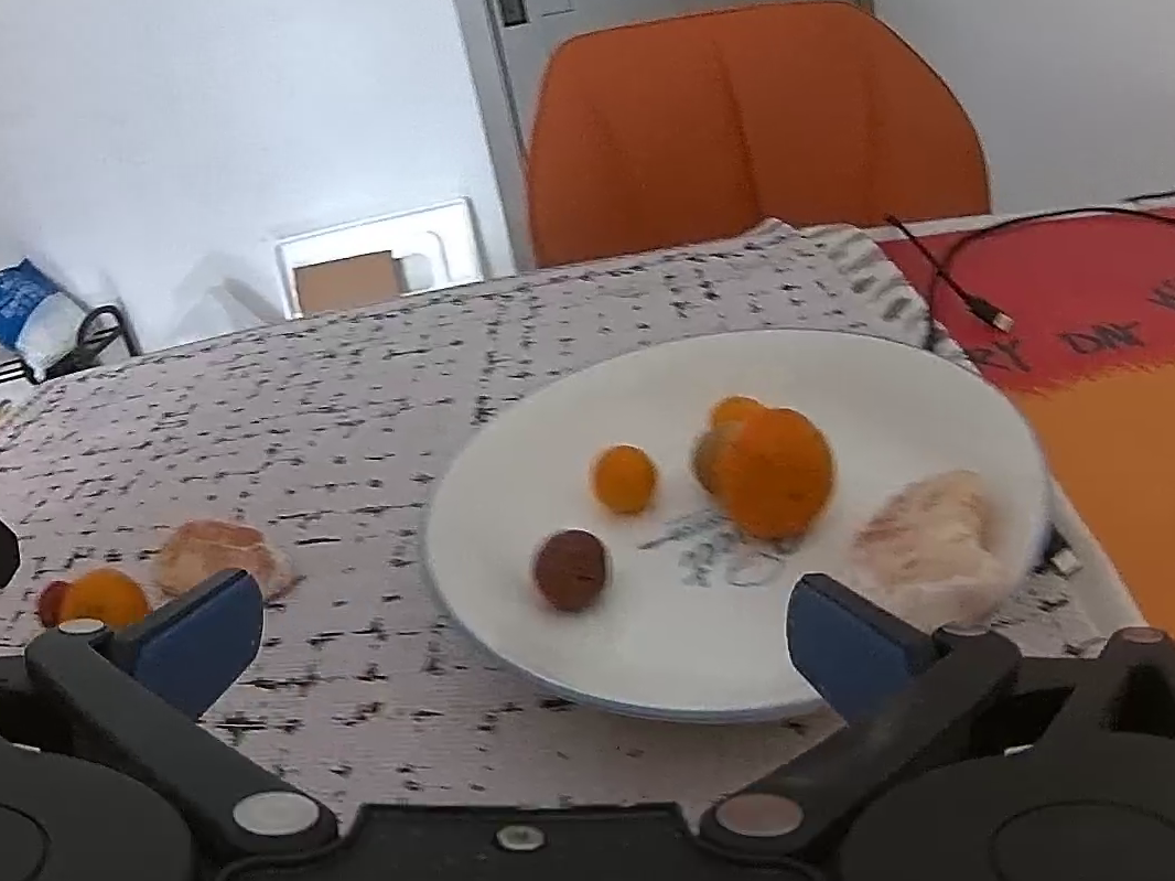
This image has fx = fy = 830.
Would shoving the peeled segment leftward bring it closer to the middle of the picture? Yes
To switch this shot from landscape to portrait, suppose you rotate it a quarter turn to the left, counterclockwise. Would the dark red fruit @ 572,569 then sit below or above the peeled segment? Below
